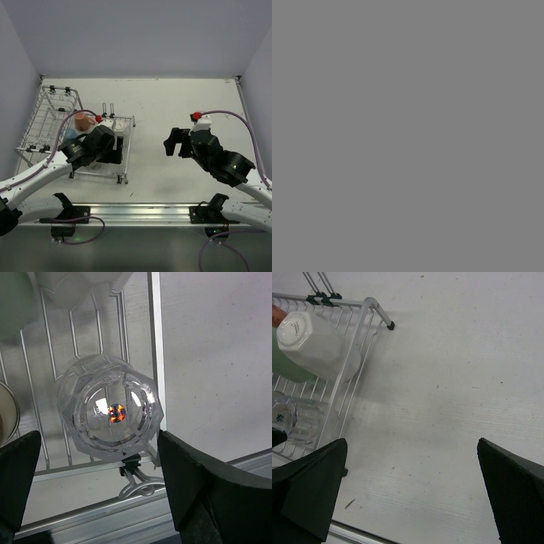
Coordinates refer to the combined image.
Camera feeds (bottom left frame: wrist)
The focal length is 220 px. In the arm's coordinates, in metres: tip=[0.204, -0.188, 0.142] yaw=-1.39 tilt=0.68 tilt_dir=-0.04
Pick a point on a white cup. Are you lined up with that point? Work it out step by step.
White cup: at (77, 283)
Spot straight below the gripper: (96, 446)
Offset right in the image ≈ -0.011 m
Offset up in the image ≈ 0.103 m
Image right, in the arm's axes = (cos(yaw), sin(yaw)) = (cos(-1.39), sin(-1.39)) = (0.180, -0.984)
Image up, in the arm's axes = (-sin(yaw), cos(yaw)) = (0.984, 0.180)
Move = offset right × image right + offset up × image up = -0.011 × (0.180, -0.984) + 0.103 × (0.984, 0.180) = (0.099, 0.029) m
New position = tip + move = (0.204, -0.188) + (0.099, 0.029) = (0.303, -0.159) m
Length of the move = √(0.099² + 0.029²) = 0.103 m
Lined up (within 0.02 m)? 0.103 ≥ 0.02, so no
